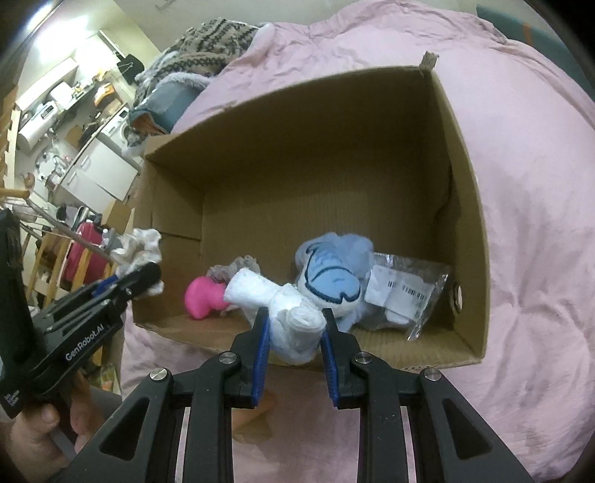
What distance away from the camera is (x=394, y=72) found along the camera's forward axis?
10.3 centimetres

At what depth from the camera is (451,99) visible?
255 millimetres

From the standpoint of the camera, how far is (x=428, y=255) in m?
0.178

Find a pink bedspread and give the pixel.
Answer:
[539, 186]

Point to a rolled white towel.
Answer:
[282, 308]

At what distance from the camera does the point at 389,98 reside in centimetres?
12.9

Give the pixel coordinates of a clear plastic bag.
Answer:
(407,294)

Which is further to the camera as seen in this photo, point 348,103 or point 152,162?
point 152,162

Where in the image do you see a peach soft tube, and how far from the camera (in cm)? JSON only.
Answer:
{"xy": [256, 416], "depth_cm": 17.0}

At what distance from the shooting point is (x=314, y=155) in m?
0.227

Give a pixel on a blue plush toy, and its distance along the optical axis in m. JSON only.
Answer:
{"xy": [332, 275], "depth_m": 0.146}

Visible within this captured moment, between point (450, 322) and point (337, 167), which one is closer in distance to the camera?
point (450, 322)

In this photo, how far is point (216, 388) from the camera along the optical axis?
0.061 meters

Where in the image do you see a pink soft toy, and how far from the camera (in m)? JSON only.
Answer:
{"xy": [202, 295], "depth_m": 0.221}

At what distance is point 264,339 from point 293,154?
0.194 m

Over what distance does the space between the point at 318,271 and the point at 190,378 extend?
10.2cm

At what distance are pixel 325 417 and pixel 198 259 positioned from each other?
0.757ft

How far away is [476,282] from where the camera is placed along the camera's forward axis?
0.094 meters

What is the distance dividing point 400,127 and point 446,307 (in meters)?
0.157

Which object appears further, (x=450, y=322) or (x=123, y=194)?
(x=123, y=194)

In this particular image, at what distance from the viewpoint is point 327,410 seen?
0.163 metres

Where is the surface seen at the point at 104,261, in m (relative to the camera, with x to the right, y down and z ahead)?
(-1.342, 0.025, 1.193)

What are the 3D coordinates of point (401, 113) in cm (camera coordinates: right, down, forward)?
(8.5, -11.6, 14.4)
